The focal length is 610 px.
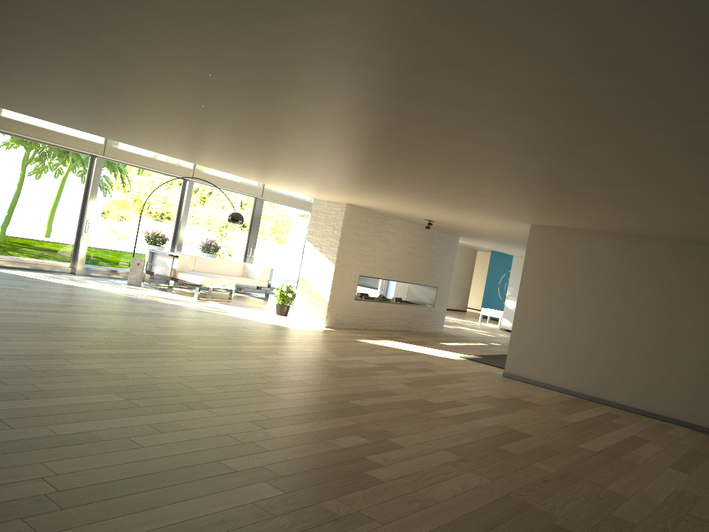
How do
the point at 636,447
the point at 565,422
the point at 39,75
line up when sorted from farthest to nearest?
the point at 565,422
the point at 636,447
the point at 39,75

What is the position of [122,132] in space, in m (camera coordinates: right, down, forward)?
(-2.33, -1.26, 6.16)

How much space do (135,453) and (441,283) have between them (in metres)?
9.53

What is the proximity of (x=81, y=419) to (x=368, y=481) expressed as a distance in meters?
1.59

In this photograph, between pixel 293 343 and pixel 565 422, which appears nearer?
pixel 565 422

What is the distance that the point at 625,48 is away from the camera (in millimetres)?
2009

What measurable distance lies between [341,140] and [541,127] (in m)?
1.72

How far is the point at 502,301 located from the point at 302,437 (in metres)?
16.6

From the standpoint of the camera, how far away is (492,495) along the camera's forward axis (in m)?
3.30

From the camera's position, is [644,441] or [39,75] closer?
[39,75]

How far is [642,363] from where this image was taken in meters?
6.80

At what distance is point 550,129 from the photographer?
125 inches

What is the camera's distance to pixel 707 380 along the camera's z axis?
641 centimetres

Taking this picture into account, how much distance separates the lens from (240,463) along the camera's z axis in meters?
3.11

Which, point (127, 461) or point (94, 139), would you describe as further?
point (94, 139)

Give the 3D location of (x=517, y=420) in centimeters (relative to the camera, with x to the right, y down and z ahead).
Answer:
(141, 140, 532)

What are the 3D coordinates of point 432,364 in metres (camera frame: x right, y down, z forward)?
(0.97, 1.33, 7.66)

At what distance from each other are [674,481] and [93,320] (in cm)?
549

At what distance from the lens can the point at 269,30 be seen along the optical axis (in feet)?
8.05

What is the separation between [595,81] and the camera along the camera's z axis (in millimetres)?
2359

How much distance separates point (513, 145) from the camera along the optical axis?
12.0ft

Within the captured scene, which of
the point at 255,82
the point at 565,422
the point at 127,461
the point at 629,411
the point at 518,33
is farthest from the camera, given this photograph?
the point at 629,411

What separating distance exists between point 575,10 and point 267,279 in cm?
1084
